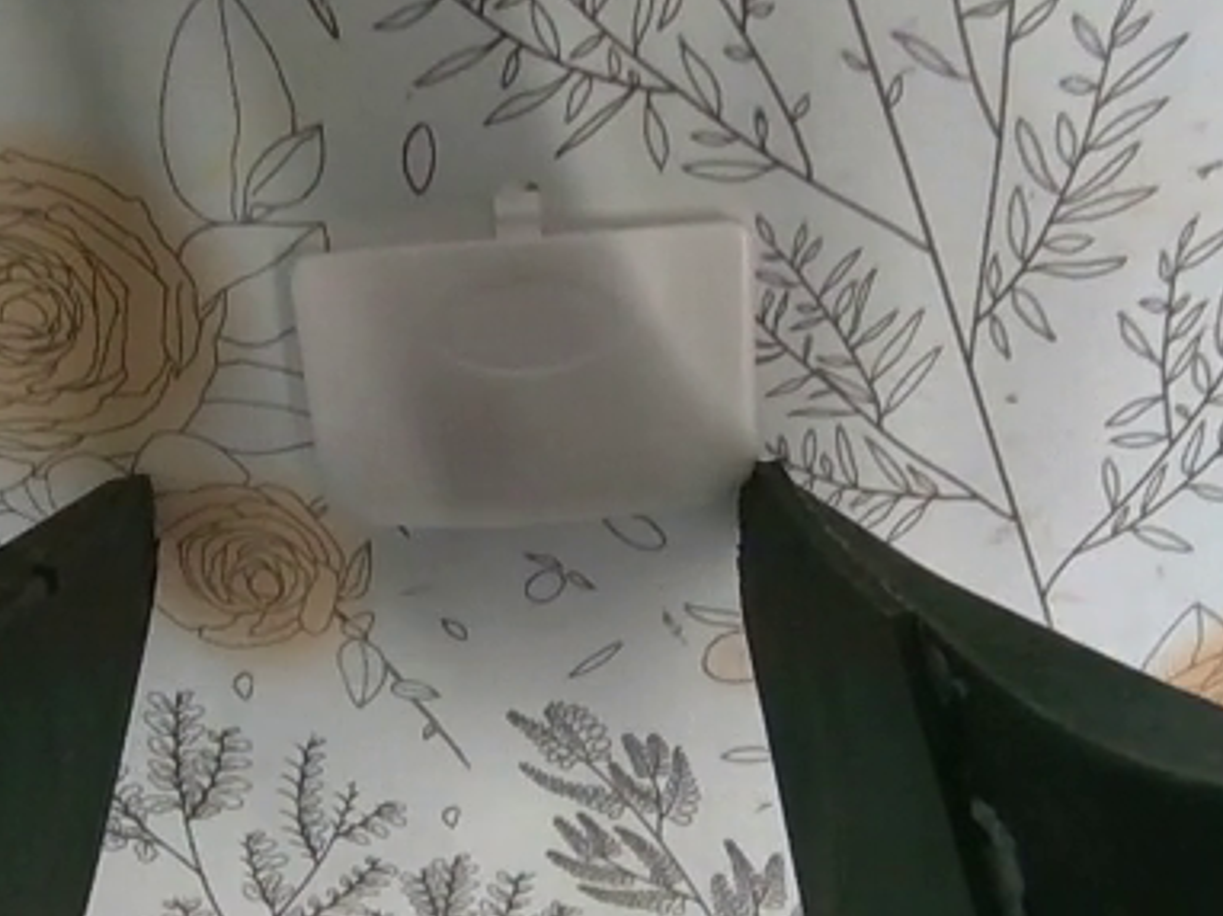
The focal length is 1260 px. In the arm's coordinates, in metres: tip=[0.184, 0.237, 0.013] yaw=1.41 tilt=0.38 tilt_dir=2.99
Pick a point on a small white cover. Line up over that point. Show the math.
Small white cover: at (533, 376)
Going straight down, the gripper lands at: (447, 493)
Error right in the image: about 0.010 m
Error up in the image: about 0.017 m
Image right, in the arm's axes = (cos(yaw), sin(yaw)) = (cos(1.41), sin(1.41)) = (0.160, 0.987)
Image up, in the arm's axes = (-sin(yaw), cos(yaw)) = (-0.987, 0.160)
Move = error right * image right + error up * image up = 0.010 * (0.160, 0.987) + 0.017 * (-0.987, 0.160) = (-0.015, 0.013) m
Target = tip + move = (0.184, 0.237) + (-0.015, 0.013) = (0.169, 0.250) m
Distance to move = sqrt((-0.015)^2 + 0.013^2) = 0.01985 m
Lined up before the move (within 0.02 m)? 0.01985 < 0.02, so yes
